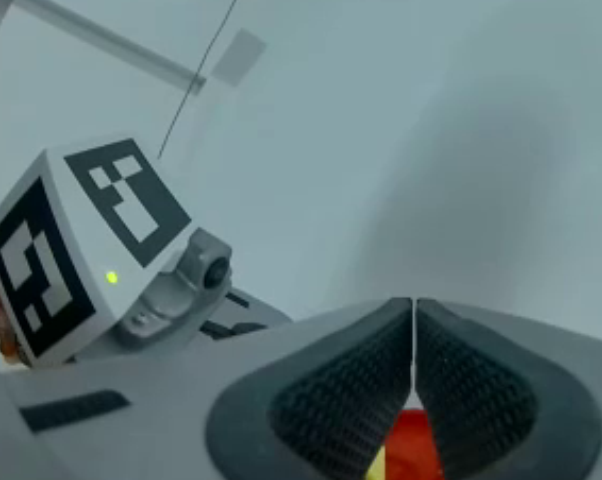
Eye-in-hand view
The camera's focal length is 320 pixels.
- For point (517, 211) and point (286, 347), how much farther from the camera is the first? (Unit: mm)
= 213
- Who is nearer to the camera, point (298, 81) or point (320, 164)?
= point (320, 164)
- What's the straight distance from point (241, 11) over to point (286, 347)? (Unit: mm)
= 1125
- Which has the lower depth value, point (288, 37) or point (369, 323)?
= point (369, 323)
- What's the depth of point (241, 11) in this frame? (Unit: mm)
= 904
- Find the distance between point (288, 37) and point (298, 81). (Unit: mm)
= 229
